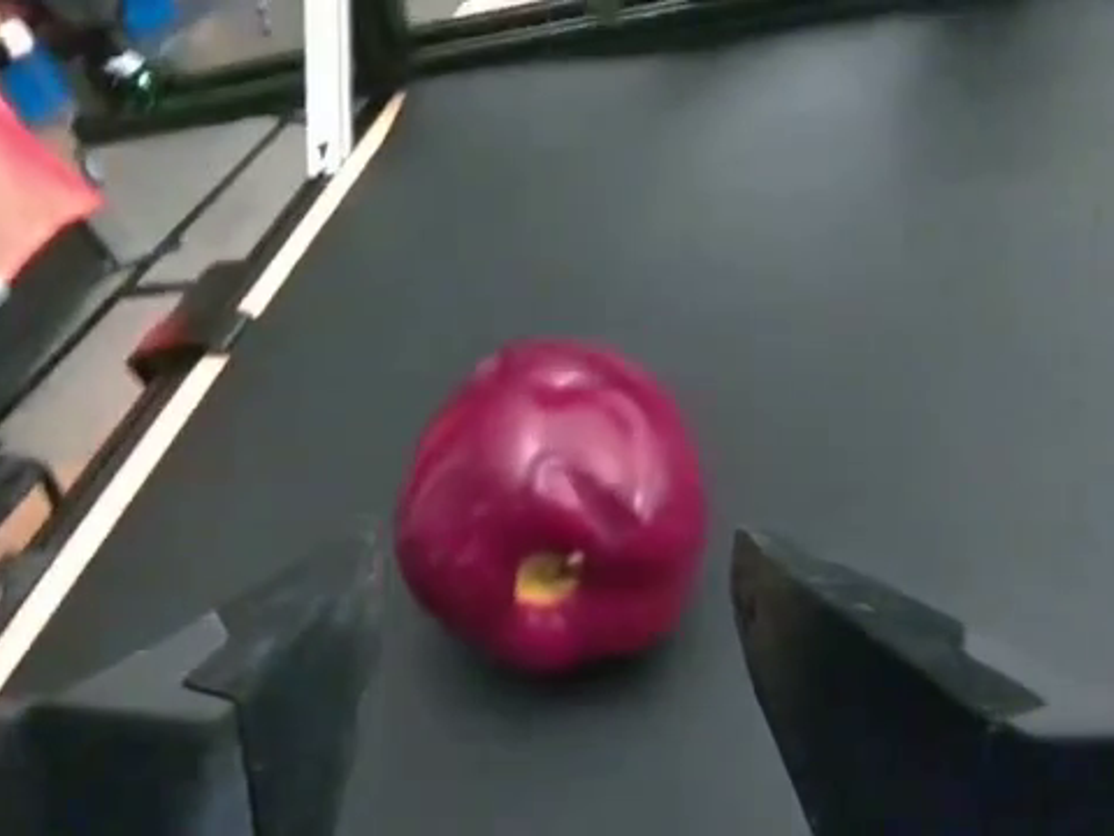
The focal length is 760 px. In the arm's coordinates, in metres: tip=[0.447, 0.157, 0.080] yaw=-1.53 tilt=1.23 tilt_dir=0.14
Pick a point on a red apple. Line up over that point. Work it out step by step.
Red apple: at (553, 498)
Spot straight below the gripper: (658, 793)
Error right in the image ≈ -0.006 m
Error up in the image ≈ 0.032 m
Image right, in the arm's axes = (cos(yaw), sin(yaw)) = (cos(-1.53), sin(-1.53)) = (0.041, -0.999)
Image up, in the arm's axes = (-sin(yaw), cos(yaw)) = (0.999, 0.041)
Move = error right * image right + error up * image up = -0.006 * (0.041, -0.999) + 0.032 * (0.999, 0.041) = (0.032, 0.007) m
New position = tip + move = (0.447, 0.157) + (0.032, 0.007) = (0.479, 0.164) m
Distance to move = sqrt(0.032^2 + 0.007^2) = 0.033 m
Lined up before moving (within 0.02 m)? 0.033 >= 0.02, so no
